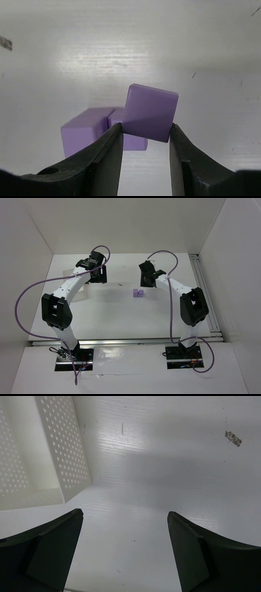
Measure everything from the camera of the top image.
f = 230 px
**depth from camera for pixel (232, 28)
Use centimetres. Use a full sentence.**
Pixel (232, 28) is at a depth of 20.8 centimetres.

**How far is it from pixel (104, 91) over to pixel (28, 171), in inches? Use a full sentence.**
Pixel (28, 171) lies at a distance from pixel (104, 91) of about 5.4 inches.

